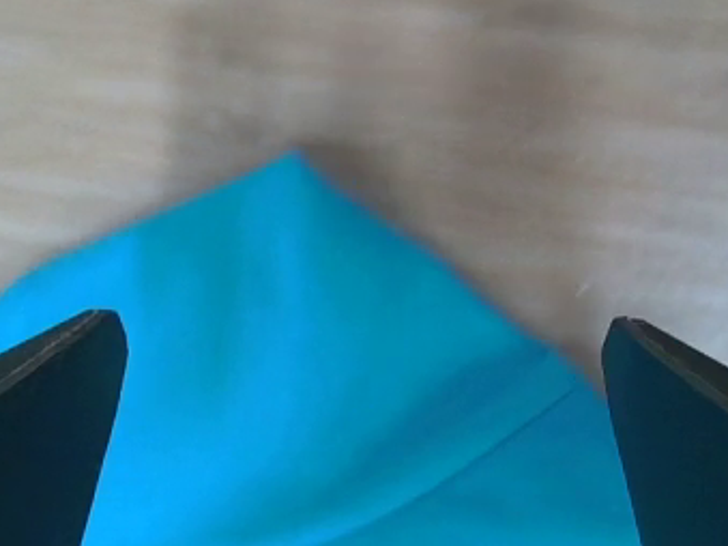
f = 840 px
From the camera, how far is the spot at pixel 471,390?
Approximately 19.7 centimeters

What depth would a depth sensor at the camera report for the spot at pixel 488,469?
Approximately 20.1 centimeters

What's the camera depth reading for the spot at pixel 248,430?
Approximately 20.7 centimeters

How far apart are the spot at pixel 625,349 and the spot at pixel 248,430 in real space, point to point?
Approximately 10.2 centimeters

I'm checking: the spot at pixel 52,261 further than 35 centimeters from the camera? Reply YES or NO.
NO

what depth is the spot at pixel 625,349 at
Approximately 13.9 centimeters

camera to the spot at pixel 202,420 distance pls
Approximately 20.7 centimeters

